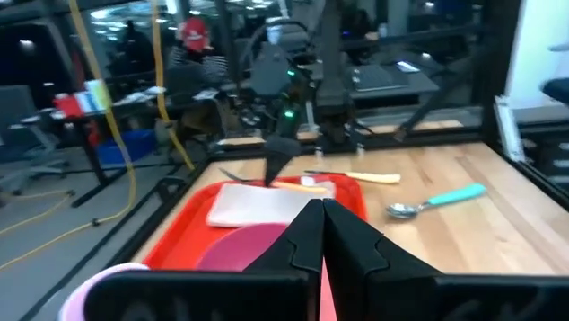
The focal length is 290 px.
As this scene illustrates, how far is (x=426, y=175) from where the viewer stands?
0.609m

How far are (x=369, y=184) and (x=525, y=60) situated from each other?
9.184ft

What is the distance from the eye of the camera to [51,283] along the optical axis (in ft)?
5.830

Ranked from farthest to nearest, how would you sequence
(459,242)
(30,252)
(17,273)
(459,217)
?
(30,252) > (17,273) > (459,217) > (459,242)

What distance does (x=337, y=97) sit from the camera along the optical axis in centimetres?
69.7

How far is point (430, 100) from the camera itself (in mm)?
716

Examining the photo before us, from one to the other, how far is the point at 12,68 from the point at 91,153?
1.877m

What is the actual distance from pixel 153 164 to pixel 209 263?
333.4 centimetres

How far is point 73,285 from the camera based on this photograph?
173.2 centimetres

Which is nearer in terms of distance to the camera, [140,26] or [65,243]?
[65,243]

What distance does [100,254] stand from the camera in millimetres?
1981

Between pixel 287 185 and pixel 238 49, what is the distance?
0.734 meters

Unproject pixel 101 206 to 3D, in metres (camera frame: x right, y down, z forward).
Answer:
(-1.646, 0.413, 2.618)

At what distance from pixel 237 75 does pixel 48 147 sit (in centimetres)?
338.3

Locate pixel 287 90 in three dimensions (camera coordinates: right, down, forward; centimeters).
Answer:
(0.5, -10.7, 44.5)

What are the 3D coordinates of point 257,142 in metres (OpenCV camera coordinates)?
(-0.084, -0.055, 0.899)

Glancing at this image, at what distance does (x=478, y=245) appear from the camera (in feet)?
1.358

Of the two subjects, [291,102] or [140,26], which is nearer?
[291,102]

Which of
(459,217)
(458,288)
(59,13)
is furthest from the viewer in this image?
(59,13)

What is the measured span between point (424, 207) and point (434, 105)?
322mm

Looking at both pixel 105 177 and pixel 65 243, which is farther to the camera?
pixel 105 177

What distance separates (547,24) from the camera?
2332mm

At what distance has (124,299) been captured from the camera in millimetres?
36
